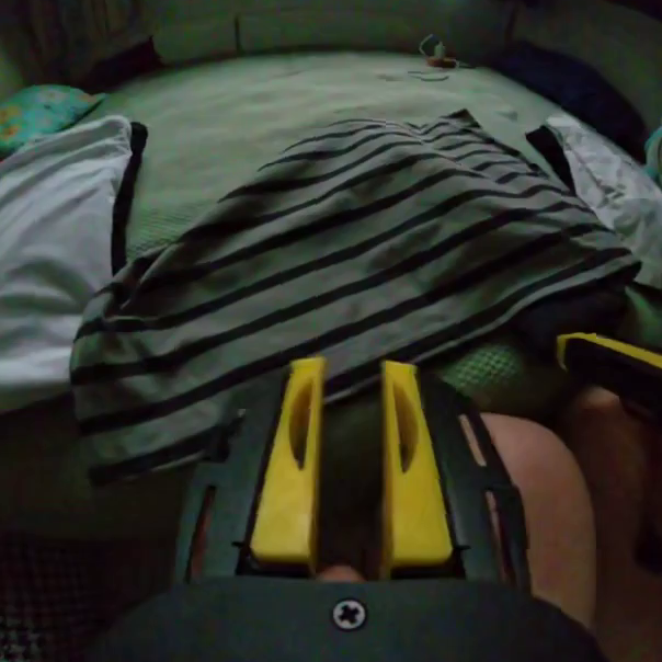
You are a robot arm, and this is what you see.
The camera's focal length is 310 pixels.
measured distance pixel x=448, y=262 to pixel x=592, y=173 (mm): 342
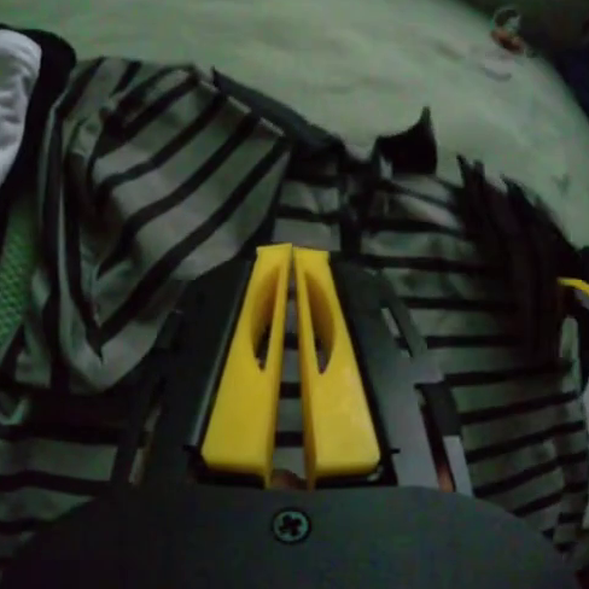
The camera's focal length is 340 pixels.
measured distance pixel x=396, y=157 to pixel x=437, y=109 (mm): 209
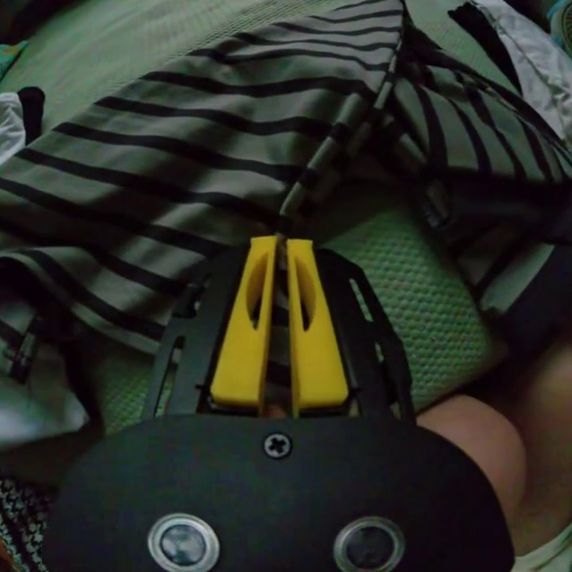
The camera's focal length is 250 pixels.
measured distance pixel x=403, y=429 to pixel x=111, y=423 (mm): 209
